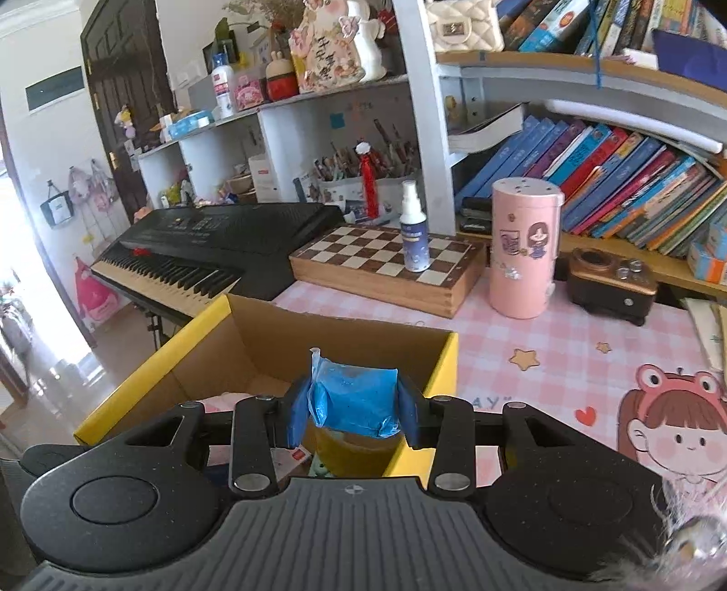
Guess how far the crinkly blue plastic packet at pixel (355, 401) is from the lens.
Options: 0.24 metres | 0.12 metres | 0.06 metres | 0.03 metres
0.12 metres
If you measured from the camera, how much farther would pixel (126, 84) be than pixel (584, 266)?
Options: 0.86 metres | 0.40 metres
0.86 metres
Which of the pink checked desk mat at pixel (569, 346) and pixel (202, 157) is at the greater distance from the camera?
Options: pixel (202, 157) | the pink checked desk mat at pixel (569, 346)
pixel (202, 157)
